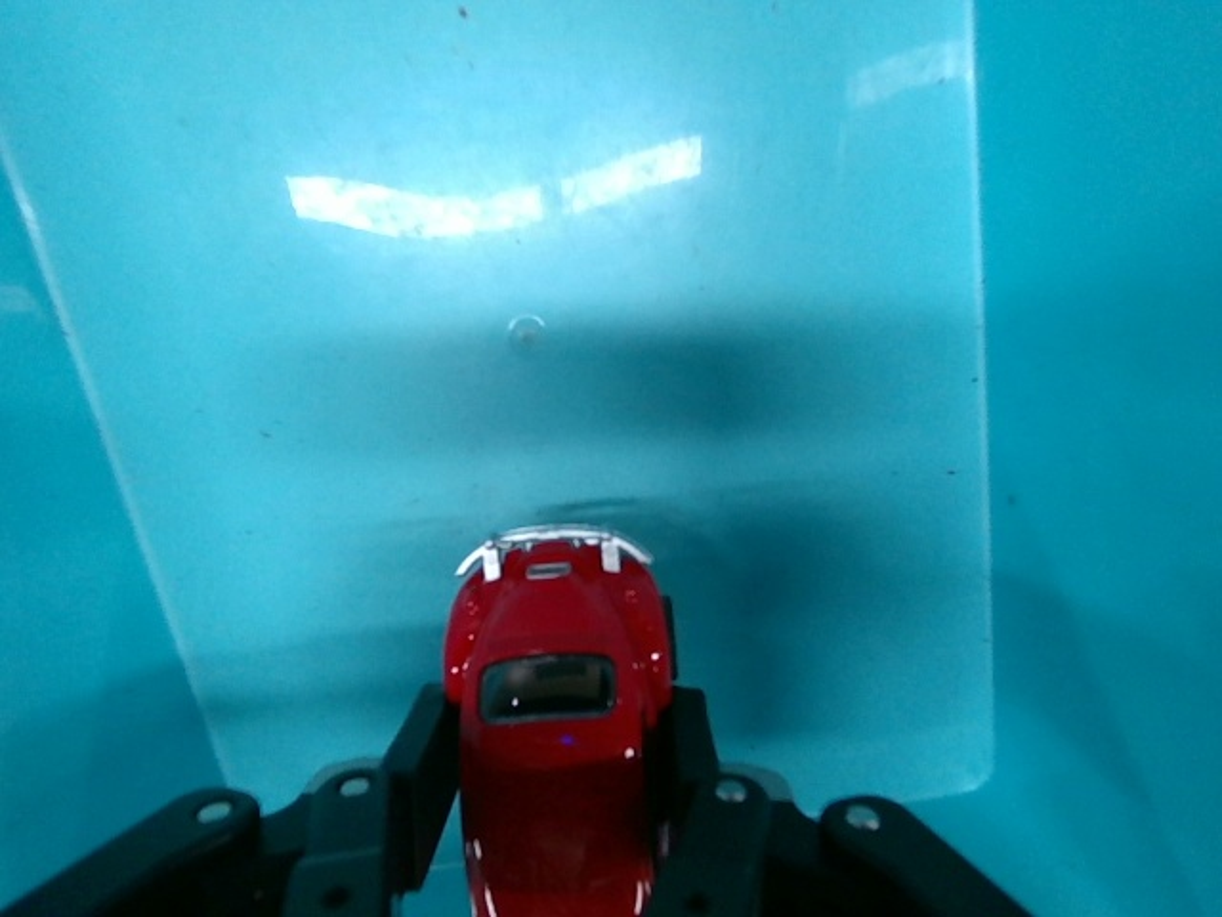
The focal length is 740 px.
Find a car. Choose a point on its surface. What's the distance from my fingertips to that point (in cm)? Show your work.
Where the fingertips would meet: pixel (567, 730), depth: about 16.4 cm
Car: pixel (558, 679), depth: about 13.3 cm
Forward = object depth - fingertip depth = 13.3 - 16.4 = -3.1 cm
Right of the fingertips: about 0.1 cm
Down from the fingertips: about -2.1 cm
Distance = sqrt(forward^2 + right^2 + down^2) = sqrt((-3.1)^2 + 0.1^2 + (-2.1)^2) = 3.7 cm
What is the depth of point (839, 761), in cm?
21.5
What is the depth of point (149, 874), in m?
0.096
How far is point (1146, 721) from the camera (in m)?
0.161
